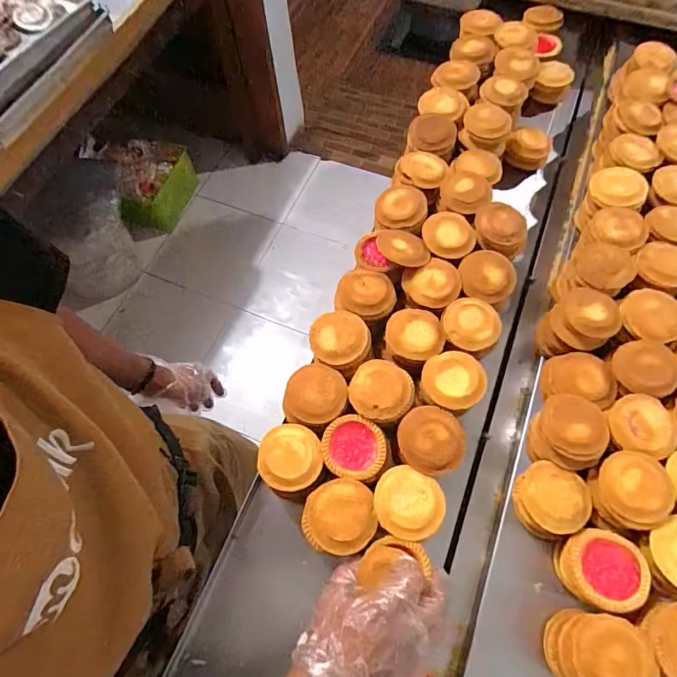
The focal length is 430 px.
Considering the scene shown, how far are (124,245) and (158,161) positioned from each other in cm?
32.3

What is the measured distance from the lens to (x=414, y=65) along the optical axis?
6.799 ft

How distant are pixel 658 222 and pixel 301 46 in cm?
212.5

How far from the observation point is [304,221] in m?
1.620

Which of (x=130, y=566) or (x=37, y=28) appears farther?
(x=37, y=28)

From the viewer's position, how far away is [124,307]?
1571mm

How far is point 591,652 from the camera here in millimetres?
396

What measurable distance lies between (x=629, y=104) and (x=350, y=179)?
3.739 feet

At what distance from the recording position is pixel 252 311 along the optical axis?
5.072 feet

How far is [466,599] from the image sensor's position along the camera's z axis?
0.501 m

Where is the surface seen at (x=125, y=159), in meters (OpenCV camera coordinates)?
(-0.739, -0.621, 1.496)

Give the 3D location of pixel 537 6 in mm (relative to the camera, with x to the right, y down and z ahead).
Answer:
(385, -643, 835)

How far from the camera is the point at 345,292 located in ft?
1.770

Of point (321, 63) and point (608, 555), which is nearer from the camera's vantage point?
point (608, 555)

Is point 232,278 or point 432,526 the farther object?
point 232,278

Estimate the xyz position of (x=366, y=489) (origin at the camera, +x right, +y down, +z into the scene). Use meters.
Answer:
(0.029, 0.161, 0.458)

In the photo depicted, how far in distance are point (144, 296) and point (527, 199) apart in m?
1.345

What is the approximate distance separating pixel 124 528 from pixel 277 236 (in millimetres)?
1412

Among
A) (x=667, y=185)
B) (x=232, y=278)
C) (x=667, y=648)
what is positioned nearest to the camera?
(x=667, y=648)

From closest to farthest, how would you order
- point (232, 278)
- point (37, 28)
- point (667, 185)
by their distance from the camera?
point (667, 185), point (37, 28), point (232, 278)

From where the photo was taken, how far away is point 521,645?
514 millimetres

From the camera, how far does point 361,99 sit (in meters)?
2.248

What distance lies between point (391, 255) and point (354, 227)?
111.1 cm
